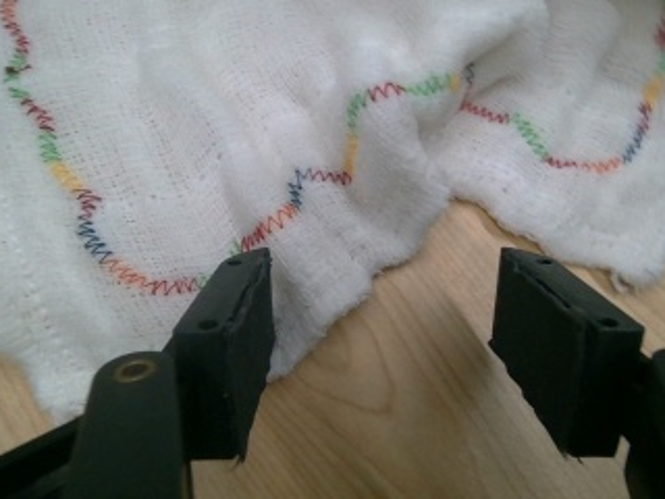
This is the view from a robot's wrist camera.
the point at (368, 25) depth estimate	12.8 centimeters
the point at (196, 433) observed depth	6.6 centimeters
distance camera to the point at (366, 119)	9.8 centimeters
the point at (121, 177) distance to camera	11.9 centimeters
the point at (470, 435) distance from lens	10.3 centimeters
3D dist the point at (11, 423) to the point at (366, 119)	10.1 centimeters
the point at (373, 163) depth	10.2 centimeters
